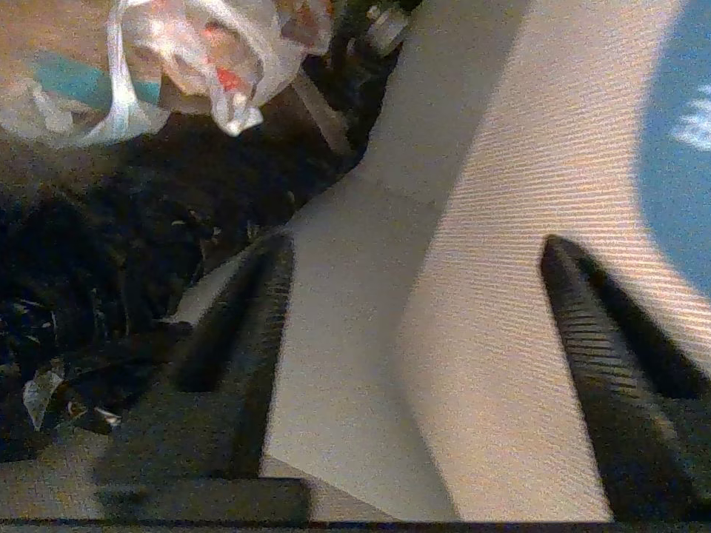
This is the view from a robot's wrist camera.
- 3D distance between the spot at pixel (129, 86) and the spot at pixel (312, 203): 16.0 centimeters
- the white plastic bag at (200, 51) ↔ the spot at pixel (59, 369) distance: 19.9 centimeters
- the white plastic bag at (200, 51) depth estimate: 27.8 centimeters
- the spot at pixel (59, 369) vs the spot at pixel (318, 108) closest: The spot at pixel (59, 369)
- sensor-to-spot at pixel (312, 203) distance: 38.2 centimeters
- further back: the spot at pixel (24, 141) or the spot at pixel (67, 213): The spot at pixel (24, 141)
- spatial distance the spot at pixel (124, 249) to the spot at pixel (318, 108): 23.0 centimeters
